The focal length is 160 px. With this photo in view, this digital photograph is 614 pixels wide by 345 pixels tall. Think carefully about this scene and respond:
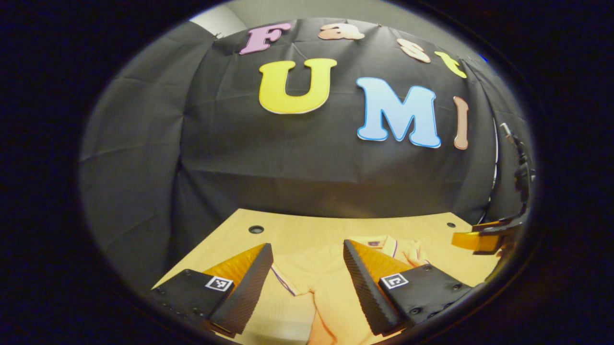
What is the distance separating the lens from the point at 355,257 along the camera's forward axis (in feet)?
0.35

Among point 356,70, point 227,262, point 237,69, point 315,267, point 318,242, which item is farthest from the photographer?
point 237,69

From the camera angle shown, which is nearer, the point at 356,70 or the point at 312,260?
the point at 312,260

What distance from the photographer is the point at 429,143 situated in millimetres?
533

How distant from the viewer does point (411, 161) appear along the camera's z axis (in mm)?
572

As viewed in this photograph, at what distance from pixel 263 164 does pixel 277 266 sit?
47.6 cm

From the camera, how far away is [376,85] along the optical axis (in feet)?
1.77

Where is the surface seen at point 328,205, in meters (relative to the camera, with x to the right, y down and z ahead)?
(0.099, 0.150, 0.659)

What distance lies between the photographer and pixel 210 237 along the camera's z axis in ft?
1.38

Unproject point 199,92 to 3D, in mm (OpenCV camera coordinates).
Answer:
(-679, -602, 659)

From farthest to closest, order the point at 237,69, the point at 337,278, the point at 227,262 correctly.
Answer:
the point at 237,69 → the point at 337,278 → the point at 227,262

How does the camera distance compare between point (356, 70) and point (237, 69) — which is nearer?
point (356, 70)

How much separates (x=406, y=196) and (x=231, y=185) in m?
0.84

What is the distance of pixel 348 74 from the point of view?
561mm

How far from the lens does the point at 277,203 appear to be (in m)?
0.69

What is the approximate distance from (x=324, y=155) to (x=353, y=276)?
0.57 metres

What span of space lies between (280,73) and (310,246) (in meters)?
0.89

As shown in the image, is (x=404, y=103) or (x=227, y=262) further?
(x=404, y=103)

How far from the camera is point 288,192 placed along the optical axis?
0.67 meters

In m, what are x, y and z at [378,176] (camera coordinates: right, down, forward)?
(0.309, 0.001, 0.606)

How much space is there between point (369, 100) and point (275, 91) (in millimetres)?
441

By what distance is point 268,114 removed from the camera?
0.63 m

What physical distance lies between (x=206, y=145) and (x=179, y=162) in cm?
28.4
